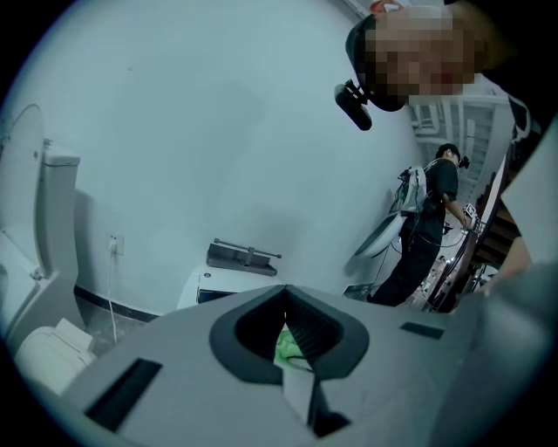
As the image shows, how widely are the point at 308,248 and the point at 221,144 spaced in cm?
62.1

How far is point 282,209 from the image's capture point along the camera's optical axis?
0.560m

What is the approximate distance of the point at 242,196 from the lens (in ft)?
1.545

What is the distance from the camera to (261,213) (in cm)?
52.3

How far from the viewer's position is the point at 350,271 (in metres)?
1.037

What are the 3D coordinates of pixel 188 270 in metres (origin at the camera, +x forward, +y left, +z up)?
(0.447, 0.373, -0.193)

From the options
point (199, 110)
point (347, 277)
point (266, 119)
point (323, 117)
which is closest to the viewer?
point (199, 110)

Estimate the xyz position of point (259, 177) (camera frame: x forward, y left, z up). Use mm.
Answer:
(476, 84, 166)

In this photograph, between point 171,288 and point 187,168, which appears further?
point 171,288

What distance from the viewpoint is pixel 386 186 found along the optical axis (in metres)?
0.944

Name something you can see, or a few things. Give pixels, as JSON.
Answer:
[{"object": "person", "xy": [432, 222]}]

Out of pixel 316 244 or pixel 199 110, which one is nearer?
pixel 199 110

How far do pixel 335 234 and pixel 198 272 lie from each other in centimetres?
72.8

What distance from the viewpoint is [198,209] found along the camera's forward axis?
1.352 feet

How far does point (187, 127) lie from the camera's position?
0.314 meters

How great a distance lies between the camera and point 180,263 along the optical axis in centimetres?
42.4

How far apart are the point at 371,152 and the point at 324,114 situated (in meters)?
0.467

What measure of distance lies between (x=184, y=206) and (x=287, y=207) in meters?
0.398
